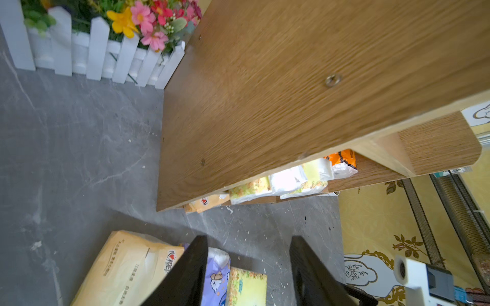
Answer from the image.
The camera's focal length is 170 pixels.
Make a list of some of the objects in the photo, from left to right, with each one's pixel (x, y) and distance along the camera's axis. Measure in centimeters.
- white picket fence planter: [62, 50]; 23.4 cm
- artificial flower: [122, 22]; 21.0 cm
- yellow package: [130, 266]; 21.6 cm
- artificial flower: [142, 16]; 21.7 cm
- artificial flower: [156, 41]; 24.2 cm
- artificial flower: [179, 13]; 25.4 cm
- artificial flower: [190, 16]; 28.1 cm
- yellow package: [199, 206]; 28.5 cm
- purple package: [218, 270]; 28.9 cm
- yellow package: [245, 288]; 30.4 cm
- wooden shelf: [255, 92]; 14.7 cm
- yellow package: [260, 187]; 16.7 cm
- white plastic package: [288, 180]; 16.6 cm
- white plastic package: [317, 172]; 24.8 cm
- orange package: [344, 165]; 30.7 cm
- white camera device: [425, 284]; 20.3 cm

